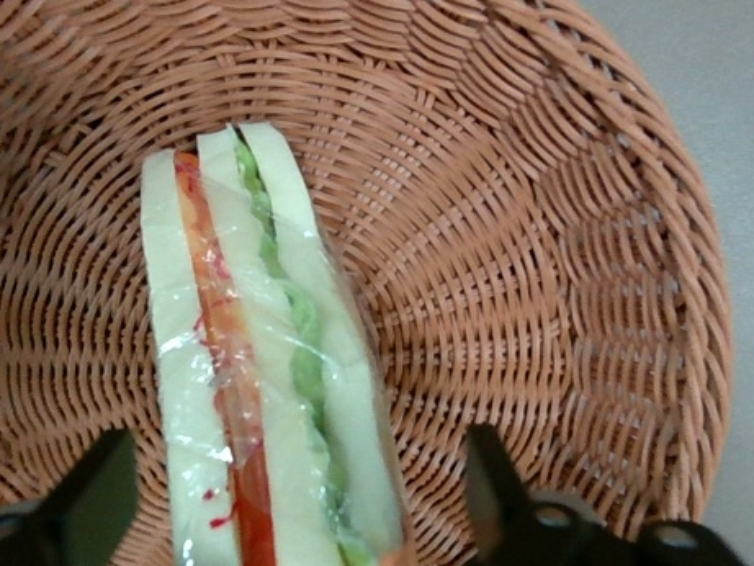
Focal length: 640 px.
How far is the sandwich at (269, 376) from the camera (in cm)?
15.0
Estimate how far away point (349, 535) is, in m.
0.139
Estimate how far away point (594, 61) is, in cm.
18.3
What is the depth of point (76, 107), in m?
0.220
